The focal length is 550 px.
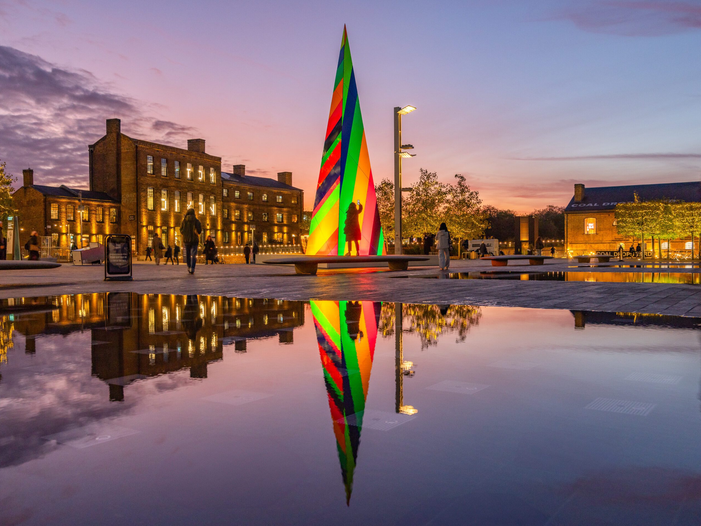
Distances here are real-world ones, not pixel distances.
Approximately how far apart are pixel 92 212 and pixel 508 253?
1505 inches

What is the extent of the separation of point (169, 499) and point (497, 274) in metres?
15.0

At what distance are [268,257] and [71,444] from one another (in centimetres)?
4449

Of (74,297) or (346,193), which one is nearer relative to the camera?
(74,297)

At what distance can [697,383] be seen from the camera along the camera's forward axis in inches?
121

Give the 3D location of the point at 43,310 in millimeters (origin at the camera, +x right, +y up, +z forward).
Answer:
(-4090, -636, 7388)

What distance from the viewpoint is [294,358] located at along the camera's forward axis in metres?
3.98

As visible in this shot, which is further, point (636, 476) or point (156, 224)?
point (156, 224)

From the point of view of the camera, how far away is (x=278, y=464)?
1.98 metres

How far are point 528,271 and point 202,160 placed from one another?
46354 mm

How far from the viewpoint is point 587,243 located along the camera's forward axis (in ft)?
203

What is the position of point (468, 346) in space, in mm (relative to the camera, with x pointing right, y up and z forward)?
(946, -664, 4424)

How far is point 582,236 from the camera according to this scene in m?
62.2

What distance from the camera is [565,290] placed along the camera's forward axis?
9.85m

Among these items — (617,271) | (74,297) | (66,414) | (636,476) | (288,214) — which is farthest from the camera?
(288,214)

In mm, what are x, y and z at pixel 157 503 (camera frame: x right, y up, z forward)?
(-594, -739, 1703)

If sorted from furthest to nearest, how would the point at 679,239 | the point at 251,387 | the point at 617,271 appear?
the point at 679,239, the point at 617,271, the point at 251,387

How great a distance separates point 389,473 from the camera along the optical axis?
1.90 metres

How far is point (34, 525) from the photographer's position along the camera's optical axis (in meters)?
1.58

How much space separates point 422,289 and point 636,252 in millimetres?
47583

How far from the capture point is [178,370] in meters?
3.58

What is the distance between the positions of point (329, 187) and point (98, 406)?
60.1ft

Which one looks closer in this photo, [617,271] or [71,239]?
[617,271]
